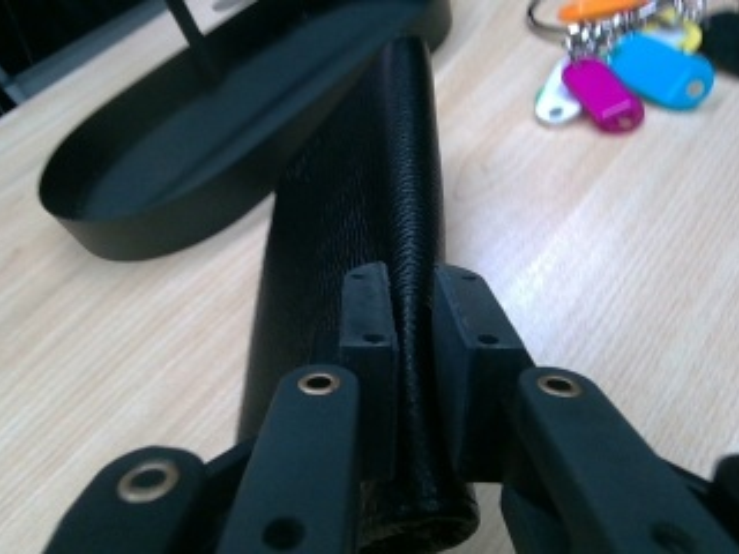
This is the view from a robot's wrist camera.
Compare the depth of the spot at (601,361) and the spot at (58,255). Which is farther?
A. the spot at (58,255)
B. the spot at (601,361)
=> A
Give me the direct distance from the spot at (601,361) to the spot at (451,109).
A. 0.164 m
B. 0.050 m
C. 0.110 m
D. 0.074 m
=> A
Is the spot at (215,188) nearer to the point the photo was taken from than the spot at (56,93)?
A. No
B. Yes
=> B
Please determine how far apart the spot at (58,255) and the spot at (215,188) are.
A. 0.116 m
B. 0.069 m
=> A
